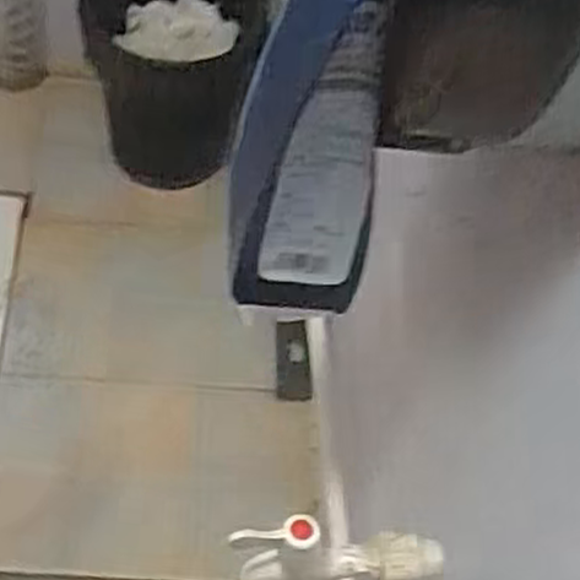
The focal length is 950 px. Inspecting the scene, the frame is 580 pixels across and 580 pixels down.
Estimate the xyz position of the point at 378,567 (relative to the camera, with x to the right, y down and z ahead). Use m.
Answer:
(0.059, 0.185, 0.633)

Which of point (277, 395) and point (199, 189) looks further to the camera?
point (199, 189)

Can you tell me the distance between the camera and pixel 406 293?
950 mm

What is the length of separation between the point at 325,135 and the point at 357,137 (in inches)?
0.78

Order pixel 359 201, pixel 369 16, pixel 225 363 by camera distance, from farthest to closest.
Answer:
pixel 225 363, pixel 359 201, pixel 369 16

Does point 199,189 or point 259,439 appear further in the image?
point 199,189

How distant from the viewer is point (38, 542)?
1.200 metres

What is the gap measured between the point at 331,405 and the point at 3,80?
0.858m

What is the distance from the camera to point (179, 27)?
152.6 cm

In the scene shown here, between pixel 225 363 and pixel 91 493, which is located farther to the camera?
pixel 225 363

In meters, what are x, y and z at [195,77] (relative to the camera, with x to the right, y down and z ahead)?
(-0.137, -0.300, 1.381)

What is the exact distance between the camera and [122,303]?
1498 millimetres

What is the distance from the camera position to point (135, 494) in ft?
4.206

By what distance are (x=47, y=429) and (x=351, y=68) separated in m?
0.895

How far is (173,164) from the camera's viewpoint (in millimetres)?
1570

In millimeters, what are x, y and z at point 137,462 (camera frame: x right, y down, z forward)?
(-215, 244, 1319)

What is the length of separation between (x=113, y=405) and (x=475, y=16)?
3.221ft

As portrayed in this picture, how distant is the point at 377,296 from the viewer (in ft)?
3.248

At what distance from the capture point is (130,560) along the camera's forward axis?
120.9cm

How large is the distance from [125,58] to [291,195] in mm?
889

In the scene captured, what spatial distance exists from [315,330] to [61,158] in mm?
686

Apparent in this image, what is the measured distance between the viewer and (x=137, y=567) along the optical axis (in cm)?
120.6

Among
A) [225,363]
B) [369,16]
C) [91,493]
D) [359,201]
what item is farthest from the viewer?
[225,363]
